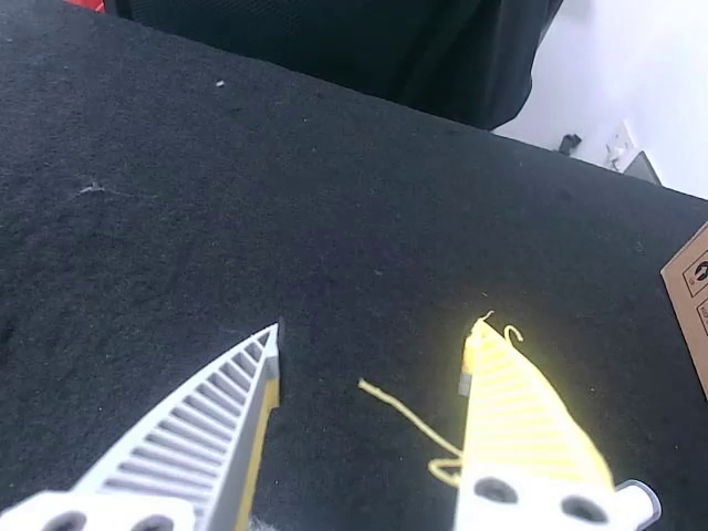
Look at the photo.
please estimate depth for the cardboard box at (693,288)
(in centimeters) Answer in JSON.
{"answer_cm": 34.1}
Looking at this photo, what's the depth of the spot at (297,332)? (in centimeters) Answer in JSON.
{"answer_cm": 26.2}
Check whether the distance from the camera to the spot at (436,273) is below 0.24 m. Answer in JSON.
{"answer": false}
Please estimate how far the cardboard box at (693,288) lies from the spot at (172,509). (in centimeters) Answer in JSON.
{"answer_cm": 37.6}
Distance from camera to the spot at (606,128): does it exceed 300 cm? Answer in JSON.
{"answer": false}
